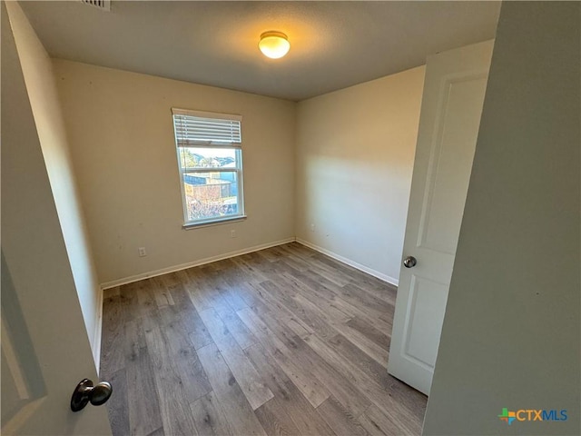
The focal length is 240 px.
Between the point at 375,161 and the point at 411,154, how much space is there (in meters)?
0.46

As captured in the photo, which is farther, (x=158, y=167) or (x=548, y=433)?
(x=158, y=167)

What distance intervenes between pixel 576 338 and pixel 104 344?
270 cm

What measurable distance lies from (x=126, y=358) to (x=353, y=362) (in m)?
1.75

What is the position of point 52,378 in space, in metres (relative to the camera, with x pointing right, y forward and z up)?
(-0.50, 0.51, -0.34)

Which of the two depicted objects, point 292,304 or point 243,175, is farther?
point 243,175

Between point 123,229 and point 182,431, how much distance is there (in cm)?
228

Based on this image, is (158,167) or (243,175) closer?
(158,167)

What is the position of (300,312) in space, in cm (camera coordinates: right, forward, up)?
(10, 244, -96)

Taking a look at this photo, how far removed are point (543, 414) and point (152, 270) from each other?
11.6 feet

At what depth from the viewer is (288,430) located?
1373 mm

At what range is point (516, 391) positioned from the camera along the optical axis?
48 cm

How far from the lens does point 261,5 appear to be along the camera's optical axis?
4.91 feet

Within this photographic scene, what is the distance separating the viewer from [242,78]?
2818 millimetres

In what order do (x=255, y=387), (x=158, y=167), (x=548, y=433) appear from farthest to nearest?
(x=158, y=167) → (x=255, y=387) → (x=548, y=433)

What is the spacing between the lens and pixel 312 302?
8.63ft

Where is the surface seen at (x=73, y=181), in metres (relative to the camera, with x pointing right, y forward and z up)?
(-2.06, 2.29, 0.35)

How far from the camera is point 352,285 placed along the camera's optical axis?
299 centimetres

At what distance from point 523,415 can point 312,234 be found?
3731 millimetres

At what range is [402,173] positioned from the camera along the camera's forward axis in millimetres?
2752

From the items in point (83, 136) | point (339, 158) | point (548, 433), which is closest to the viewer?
point (548, 433)

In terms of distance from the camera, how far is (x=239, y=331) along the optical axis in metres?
2.18

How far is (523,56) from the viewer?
407mm
